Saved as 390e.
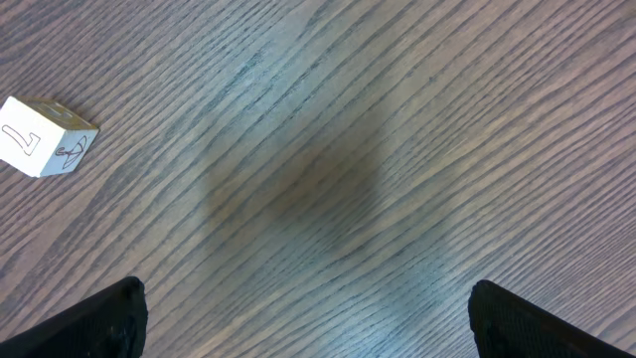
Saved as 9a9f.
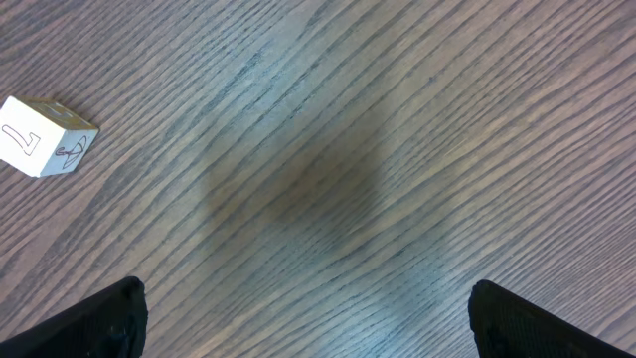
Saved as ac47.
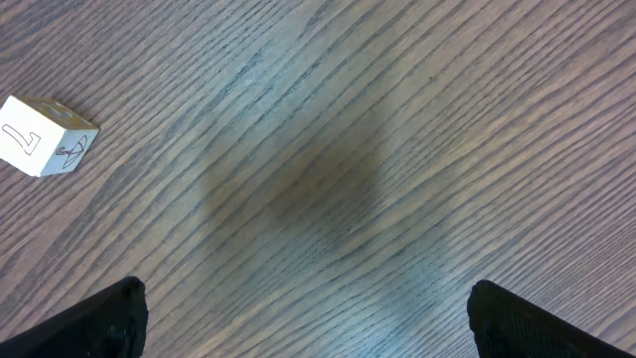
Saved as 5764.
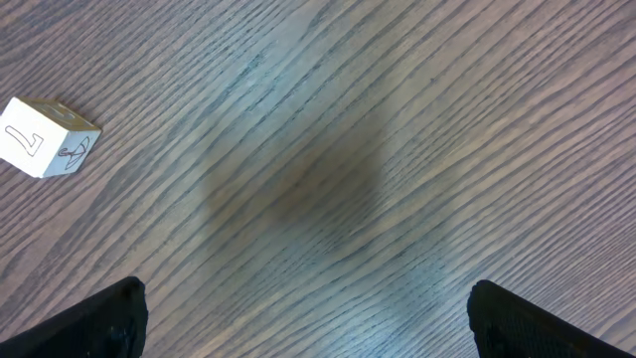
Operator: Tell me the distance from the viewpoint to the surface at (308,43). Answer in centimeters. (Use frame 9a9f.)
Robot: Its depth is about 18.6 centimeters.
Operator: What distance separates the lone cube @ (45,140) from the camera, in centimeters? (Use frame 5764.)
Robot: Around 16.0 centimeters.
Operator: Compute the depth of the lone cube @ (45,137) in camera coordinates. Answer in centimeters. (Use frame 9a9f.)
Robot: It's roughly 15.8 centimeters from the lens.
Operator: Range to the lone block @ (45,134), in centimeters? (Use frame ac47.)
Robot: Depth: 15.9 centimeters.
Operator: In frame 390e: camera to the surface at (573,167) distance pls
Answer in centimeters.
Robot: Its depth is about 20.4 centimeters.
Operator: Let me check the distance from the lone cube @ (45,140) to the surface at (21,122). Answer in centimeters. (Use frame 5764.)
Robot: Close to 1.3 centimeters.
